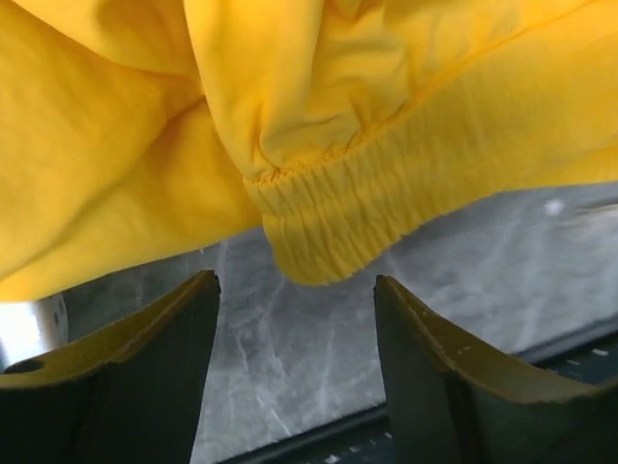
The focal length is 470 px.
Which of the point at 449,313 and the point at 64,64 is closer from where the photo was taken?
the point at 64,64

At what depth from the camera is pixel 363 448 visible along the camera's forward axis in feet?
0.817

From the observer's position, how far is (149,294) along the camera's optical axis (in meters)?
0.213

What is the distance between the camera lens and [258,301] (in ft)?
0.731

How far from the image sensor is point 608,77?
15.3 centimetres

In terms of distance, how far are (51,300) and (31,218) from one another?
0.028 m

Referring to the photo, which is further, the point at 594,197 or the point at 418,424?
the point at 594,197

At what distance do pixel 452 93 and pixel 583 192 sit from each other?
0.127m

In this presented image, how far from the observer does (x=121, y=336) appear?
91mm

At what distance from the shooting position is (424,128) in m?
0.160

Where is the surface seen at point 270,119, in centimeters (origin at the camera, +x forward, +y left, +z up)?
(13.9, 1.1, 3.3)

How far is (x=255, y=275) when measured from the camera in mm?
220

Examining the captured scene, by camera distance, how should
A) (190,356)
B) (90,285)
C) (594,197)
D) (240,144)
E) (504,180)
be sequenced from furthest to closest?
(594,197), (90,285), (504,180), (240,144), (190,356)

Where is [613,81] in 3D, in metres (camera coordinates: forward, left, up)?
(0.153, -0.101, 0.050)

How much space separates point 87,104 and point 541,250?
0.219 m

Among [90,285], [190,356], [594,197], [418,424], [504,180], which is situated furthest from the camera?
[594,197]

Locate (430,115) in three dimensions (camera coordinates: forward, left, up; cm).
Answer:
(15.8, -4.1, 3.9)

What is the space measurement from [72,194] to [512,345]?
0.227 metres

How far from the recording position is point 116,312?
21.3 centimetres

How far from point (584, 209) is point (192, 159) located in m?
0.201

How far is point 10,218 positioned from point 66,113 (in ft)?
0.098

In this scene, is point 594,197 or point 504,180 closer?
point 504,180

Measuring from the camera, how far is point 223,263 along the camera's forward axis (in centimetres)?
21.6
